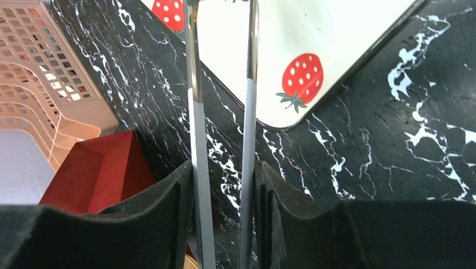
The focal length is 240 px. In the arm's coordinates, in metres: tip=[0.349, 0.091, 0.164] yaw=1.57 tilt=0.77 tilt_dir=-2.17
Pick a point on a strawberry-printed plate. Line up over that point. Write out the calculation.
Strawberry-printed plate: at (319, 33)
Spot straight below the gripper: (224, 165)
Offset right in the image ≈ -0.005 m (measured parallel to the ground, though from here the point appears right of the landing spot)
Offset up in the image ≈ 0.067 m
Image right, in the arm's axes = (cos(yaw), sin(yaw)) = (cos(1.57), sin(1.57)) = (0.001, 1.000)
Image up, in the arm's axes = (-sin(yaw), cos(yaw)) = (-1.000, 0.001)
Move = offset right × image right + offset up × image up = -0.005 × (0.001, 1.000) + 0.067 × (-1.000, 0.001) = (-0.067, -0.005) m
Target = tip + move = (0.349, 0.091) + (-0.067, -0.005) = (0.282, 0.086) m
Distance to move = √((-0.067)² + (-0.005)²) = 0.067 m
Already lined up (within 0.02 m)? 0.067 ≥ 0.02, so no
